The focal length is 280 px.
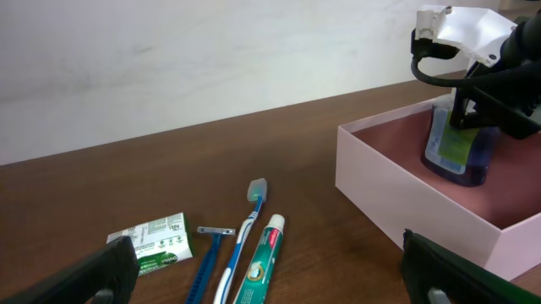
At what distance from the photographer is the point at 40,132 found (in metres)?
0.527

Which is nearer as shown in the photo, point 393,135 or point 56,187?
point 393,135

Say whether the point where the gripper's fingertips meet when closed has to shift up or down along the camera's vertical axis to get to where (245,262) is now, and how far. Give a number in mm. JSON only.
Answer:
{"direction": "down", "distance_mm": 82}

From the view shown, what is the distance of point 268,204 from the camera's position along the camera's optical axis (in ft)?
1.197

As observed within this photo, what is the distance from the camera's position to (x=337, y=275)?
0.878ft

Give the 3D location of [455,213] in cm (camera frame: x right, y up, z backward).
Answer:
(14.2, -4.7, -20.9)

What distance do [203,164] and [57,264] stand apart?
23.1cm

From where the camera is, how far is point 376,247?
291 millimetres

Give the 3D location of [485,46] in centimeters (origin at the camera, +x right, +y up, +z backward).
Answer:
(18.4, 9.1, -23.2)

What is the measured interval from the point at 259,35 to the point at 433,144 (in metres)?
0.384

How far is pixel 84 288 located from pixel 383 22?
71.7cm

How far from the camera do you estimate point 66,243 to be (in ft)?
1.114

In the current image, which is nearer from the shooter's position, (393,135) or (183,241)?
(183,241)

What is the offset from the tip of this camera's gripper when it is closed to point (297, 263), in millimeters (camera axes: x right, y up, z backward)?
(28, -82, -189)

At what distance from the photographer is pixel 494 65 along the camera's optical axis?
230 mm

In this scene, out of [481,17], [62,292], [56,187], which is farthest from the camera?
[56,187]

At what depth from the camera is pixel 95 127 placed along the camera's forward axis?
21.77 inches

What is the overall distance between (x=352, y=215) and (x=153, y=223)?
0.235 metres

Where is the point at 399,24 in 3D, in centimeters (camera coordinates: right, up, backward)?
(30.3, 30.1, -64.1)

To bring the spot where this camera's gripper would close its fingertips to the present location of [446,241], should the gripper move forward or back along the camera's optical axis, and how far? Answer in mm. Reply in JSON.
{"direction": "forward", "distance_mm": 128}

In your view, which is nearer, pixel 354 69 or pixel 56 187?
pixel 56 187

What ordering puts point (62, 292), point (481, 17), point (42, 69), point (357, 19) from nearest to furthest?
point (62, 292)
point (481, 17)
point (42, 69)
point (357, 19)

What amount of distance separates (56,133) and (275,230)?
1.660 ft

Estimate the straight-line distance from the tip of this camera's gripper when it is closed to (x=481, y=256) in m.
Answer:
0.190

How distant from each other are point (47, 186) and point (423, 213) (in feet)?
1.814

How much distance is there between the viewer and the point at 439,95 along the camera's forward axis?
0.626 metres

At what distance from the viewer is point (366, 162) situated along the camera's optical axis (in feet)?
0.986
